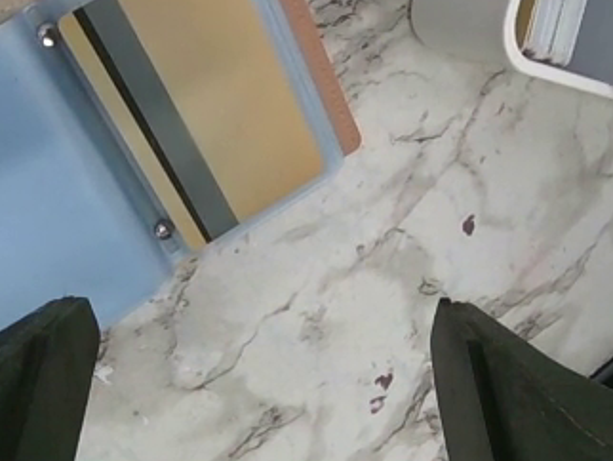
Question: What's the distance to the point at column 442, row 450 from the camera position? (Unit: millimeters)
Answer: 374 mm

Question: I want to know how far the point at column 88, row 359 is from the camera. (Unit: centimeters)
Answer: 14.5 cm

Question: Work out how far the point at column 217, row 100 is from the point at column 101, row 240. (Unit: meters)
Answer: 0.057 m

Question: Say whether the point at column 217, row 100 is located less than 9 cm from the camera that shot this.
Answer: no

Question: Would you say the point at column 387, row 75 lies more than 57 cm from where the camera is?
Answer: no

